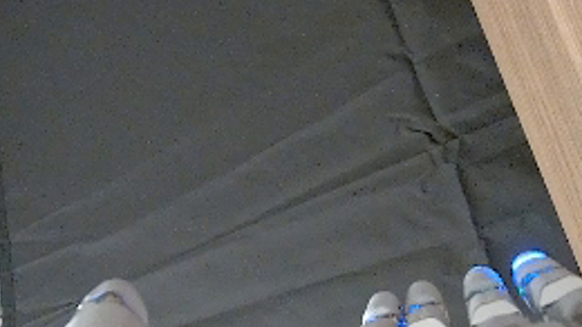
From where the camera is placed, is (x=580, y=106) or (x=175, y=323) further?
(x=175, y=323)

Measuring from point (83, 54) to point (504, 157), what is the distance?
728mm

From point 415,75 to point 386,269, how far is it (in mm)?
232

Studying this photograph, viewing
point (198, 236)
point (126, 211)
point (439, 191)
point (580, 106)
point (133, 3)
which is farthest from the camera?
point (133, 3)

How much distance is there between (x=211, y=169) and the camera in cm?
75.5

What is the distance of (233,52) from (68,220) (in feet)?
1.276

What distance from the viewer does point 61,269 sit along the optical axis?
0.822 metres

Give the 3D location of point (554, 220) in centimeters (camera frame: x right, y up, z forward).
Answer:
(29.4, -6.1, 55.7)

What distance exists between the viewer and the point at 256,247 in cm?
70.0

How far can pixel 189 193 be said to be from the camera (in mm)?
762

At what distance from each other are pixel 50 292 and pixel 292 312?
440 mm

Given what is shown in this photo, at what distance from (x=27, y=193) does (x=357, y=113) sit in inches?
24.35

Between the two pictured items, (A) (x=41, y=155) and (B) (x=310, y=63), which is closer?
(B) (x=310, y=63)

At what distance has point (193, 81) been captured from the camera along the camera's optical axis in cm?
80.5

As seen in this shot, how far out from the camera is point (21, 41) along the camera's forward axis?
1002 millimetres

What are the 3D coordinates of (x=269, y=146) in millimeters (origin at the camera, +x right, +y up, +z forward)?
(-31, 19, 723)

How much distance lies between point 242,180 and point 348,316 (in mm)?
238

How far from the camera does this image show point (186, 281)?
0.731 metres

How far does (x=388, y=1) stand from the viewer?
27.32 inches

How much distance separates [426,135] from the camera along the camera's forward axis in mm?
635

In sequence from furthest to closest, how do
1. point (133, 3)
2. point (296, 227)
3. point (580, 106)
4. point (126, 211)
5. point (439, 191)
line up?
point (133, 3)
point (126, 211)
point (296, 227)
point (439, 191)
point (580, 106)

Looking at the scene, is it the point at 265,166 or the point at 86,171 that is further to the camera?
the point at 86,171

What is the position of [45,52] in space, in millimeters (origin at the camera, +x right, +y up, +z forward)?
(-466, 188, 965)
